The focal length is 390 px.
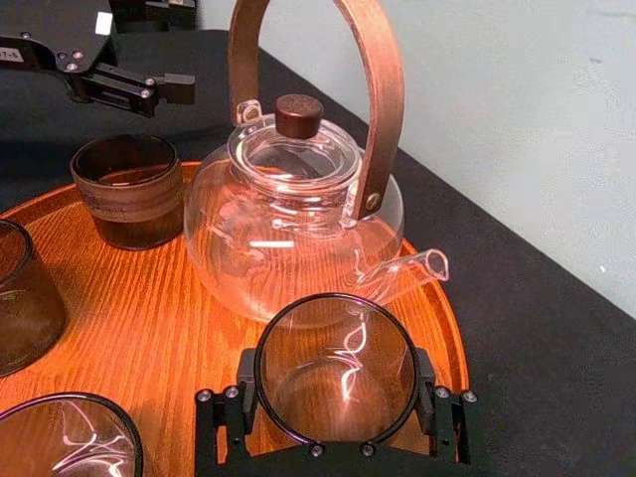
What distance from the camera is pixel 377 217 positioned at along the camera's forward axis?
22.0 centimetres

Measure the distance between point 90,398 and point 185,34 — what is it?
70.9 cm

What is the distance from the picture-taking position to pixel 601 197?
28.9cm

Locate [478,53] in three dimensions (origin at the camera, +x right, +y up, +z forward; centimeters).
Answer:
(13.7, 16.5, 33.5)

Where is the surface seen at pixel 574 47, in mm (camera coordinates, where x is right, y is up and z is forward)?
(179, 139, 273)

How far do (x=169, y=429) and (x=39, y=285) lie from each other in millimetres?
104

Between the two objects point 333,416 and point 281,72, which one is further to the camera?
point 281,72

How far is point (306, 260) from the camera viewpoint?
0.214 m

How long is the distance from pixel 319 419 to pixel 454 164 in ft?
0.977

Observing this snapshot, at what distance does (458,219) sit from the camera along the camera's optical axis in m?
0.362

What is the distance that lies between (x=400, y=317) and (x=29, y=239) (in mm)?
223

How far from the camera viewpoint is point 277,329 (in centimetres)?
17.9

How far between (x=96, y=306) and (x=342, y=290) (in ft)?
0.520

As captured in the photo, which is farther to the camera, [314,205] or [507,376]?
[507,376]

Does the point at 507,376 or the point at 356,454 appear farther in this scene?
the point at 507,376

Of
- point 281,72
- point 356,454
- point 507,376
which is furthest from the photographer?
point 281,72

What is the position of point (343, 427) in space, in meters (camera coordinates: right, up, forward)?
(0.011, -0.087, 0.185)

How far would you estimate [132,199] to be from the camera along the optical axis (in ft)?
0.843

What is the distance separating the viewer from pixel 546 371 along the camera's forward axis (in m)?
0.249

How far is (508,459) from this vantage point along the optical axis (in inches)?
8.13

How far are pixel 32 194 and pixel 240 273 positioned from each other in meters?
0.231

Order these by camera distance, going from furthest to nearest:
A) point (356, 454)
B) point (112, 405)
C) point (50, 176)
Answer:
point (50, 176) > point (112, 405) > point (356, 454)

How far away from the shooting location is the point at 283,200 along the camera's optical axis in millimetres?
213
